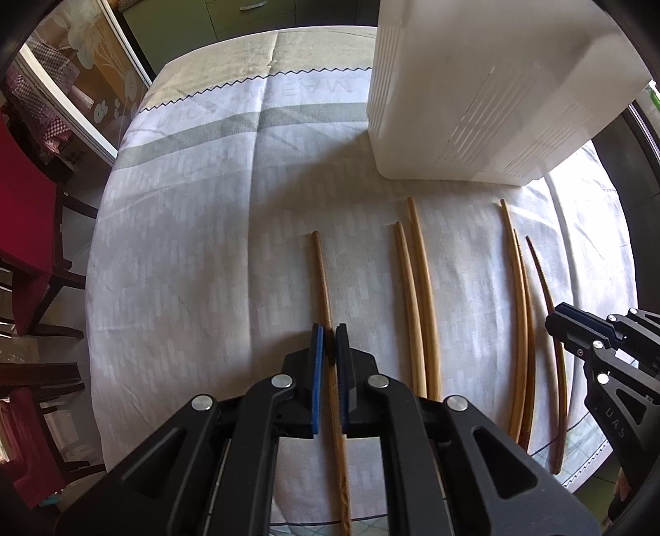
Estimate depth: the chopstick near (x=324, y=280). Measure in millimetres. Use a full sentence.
The chopstick near (x=324, y=280) is at a depth of 134 mm.
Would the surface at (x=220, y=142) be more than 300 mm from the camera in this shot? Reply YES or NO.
NO
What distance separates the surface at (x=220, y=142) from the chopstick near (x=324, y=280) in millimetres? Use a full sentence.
distance from the surface at (x=220, y=142) to the chopstick near (x=324, y=280) is roughly 126 mm
